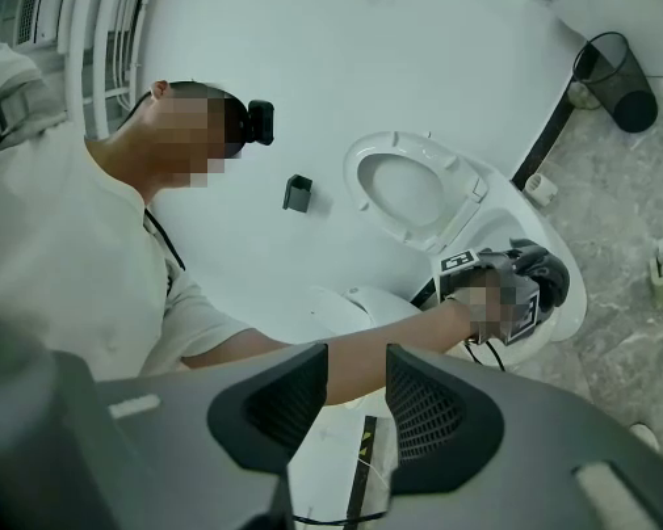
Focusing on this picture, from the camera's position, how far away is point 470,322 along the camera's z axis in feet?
0.659

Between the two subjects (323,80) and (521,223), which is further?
(323,80)

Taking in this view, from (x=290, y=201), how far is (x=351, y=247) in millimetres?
449

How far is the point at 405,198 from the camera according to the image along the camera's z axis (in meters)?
0.632

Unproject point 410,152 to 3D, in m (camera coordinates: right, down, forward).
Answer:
(0.224, -0.326, 0.492)

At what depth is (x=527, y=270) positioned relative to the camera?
21.1 cm

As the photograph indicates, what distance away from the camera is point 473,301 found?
0.208 m

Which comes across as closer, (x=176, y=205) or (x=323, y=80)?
(x=323, y=80)

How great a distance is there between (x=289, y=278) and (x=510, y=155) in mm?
1582

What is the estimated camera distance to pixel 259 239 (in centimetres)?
136.1

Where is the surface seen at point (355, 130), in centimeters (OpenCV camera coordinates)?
(9.4, -60.0, 76.5)

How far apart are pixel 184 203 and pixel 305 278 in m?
1.143

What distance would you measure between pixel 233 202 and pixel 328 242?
69.2 centimetres

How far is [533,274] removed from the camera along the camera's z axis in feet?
0.655

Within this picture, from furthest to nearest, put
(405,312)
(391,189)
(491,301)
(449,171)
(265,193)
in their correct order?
(265,193) > (405,312) > (391,189) > (449,171) > (491,301)

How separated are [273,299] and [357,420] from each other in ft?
3.942

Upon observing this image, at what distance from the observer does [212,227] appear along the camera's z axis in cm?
143.0

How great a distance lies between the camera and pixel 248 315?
1.628 metres

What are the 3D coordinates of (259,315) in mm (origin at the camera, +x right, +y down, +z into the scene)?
(-621, 435, 1658)

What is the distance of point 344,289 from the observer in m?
1.462

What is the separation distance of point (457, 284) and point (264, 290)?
5.561ft

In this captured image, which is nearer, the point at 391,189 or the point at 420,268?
the point at 391,189

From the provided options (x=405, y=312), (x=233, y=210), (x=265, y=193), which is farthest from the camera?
(x=233, y=210)
